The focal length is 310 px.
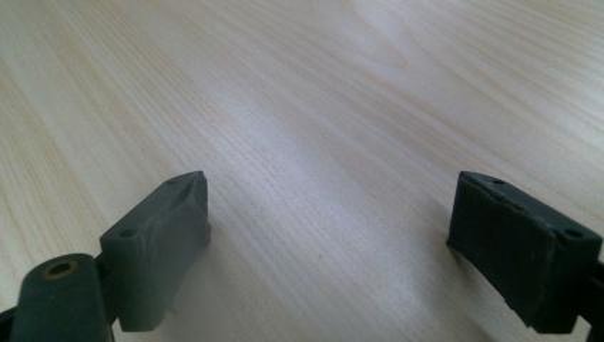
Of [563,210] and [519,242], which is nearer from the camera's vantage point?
[519,242]

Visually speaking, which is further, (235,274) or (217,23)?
(217,23)

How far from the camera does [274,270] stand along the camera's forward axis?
9.9 cm

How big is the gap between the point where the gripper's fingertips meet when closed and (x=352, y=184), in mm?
10

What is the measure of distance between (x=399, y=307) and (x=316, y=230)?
3.4cm

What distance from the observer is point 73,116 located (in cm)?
12.8

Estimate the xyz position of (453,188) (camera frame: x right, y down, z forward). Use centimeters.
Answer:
(5.5, 0.7, 11.2)

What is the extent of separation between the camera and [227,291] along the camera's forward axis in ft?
0.31

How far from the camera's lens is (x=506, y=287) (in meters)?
0.07

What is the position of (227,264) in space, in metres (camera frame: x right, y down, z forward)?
(-0.024, 0.030, 0.100)

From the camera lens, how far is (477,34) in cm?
15.1

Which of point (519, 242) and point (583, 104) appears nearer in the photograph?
point (519, 242)

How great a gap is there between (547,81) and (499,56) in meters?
0.02

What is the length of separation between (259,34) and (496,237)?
0.433 feet

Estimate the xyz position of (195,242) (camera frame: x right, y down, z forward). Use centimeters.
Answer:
(-2.9, 2.0, 8.5)

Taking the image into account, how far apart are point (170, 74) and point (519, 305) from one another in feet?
0.49

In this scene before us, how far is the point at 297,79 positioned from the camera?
138 millimetres

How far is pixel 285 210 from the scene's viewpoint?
108mm

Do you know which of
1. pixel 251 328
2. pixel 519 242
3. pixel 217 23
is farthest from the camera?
pixel 217 23

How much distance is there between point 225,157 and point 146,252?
6.1 cm

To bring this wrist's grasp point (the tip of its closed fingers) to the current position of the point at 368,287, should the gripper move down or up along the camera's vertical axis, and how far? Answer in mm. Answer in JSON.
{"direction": "down", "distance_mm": 30}

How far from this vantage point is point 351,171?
0.379 ft

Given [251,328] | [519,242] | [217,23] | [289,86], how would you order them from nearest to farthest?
[519,242] < [251,328] < [289,86] < [217,23]

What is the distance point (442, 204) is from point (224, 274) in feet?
0.26

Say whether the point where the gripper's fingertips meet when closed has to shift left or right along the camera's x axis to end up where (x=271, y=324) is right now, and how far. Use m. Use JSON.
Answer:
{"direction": "left", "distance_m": 0.018}

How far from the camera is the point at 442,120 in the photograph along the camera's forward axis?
0.414ft

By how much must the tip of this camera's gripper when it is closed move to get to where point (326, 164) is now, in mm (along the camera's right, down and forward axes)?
(1, -9, 4)
